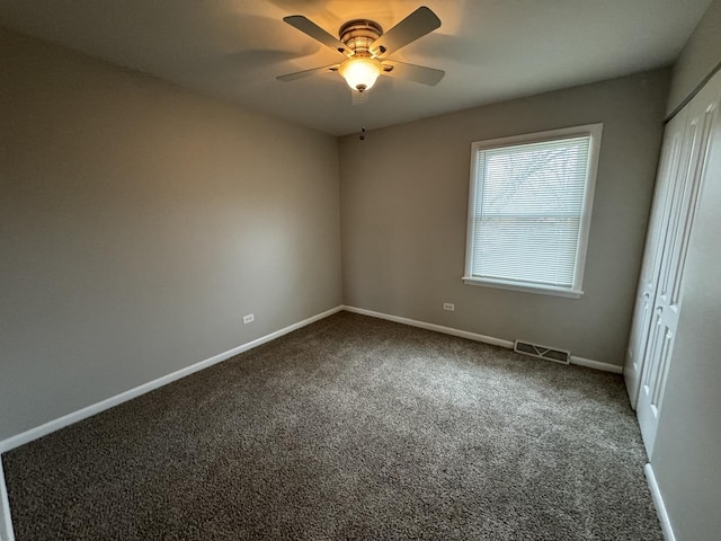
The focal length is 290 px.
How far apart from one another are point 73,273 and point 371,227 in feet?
9.89

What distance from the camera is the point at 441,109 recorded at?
3.15 m

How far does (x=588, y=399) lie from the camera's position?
2.34 metres

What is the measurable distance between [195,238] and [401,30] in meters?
2.33

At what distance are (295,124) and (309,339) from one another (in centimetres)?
258

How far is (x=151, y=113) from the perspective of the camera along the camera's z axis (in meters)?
2.35

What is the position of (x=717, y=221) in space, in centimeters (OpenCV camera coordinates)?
(150, -21, 124)

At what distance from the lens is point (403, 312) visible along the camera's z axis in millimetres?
4016

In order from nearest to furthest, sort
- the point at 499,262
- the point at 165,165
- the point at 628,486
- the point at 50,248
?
the point at 628,486 → the point at 50,248 → the point at 165,165 → the point at 499,262

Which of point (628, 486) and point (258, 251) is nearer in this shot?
point (628, 486)

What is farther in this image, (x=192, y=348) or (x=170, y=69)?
(x=192, y=348)

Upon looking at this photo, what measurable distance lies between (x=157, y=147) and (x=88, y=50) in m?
0.66

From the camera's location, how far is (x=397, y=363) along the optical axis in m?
2.95

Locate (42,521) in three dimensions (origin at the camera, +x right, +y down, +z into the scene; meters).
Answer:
(-1.55, 1.22, 1.43)

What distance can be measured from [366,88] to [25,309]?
2.61 metres

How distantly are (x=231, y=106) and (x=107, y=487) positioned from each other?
3.06m

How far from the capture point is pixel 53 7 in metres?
1.56

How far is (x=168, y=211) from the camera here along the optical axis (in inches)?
99.4

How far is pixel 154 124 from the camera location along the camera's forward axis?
2381mm

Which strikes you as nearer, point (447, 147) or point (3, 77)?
point (3, 77)

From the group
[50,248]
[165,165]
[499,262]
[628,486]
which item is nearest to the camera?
[628,486]

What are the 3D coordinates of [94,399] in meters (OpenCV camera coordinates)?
(-2.03, 0.98, 2.24)

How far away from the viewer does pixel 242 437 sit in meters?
1.98
